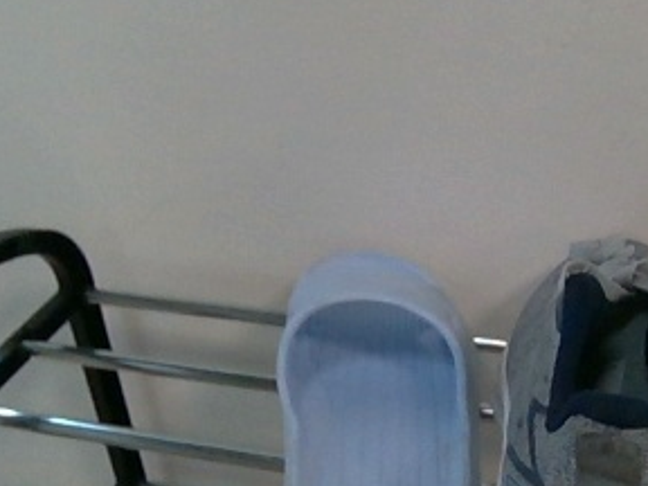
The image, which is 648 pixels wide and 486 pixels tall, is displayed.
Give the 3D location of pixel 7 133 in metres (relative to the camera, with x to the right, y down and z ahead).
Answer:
(-0.185, -0.063, 0.572)

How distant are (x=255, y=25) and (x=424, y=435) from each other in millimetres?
232

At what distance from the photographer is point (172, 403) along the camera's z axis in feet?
2.108

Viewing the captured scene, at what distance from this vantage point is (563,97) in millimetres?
457

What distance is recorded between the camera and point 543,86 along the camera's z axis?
1.502 feet

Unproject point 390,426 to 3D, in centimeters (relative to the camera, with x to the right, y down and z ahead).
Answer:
(3.1, 8.7, 41.8)

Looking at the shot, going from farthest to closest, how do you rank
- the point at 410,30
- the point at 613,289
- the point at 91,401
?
the point at 91,401 > the point at 410,30 > the point at 613,289

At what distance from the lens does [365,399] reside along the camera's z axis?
1.431ft

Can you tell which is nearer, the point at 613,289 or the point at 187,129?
the point at 613,289

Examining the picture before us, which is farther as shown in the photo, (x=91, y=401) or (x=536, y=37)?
(x=91, y=401)

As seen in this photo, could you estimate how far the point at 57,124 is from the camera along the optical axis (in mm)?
558

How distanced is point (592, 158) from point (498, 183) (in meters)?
0.053

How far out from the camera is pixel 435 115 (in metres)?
0.483

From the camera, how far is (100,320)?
57.9 centimetres

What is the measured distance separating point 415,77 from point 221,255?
0.169 metres

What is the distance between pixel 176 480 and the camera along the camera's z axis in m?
0.674

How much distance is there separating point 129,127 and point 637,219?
0.292m

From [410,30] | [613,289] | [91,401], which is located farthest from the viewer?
[91,401]

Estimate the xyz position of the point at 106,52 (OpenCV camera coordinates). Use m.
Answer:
(-0.117, -0.103, 0.527)

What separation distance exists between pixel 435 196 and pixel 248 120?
11.2 centimetres

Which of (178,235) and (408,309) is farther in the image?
(178,235)

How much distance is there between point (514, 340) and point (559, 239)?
91 mm

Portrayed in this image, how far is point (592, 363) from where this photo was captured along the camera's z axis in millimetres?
329
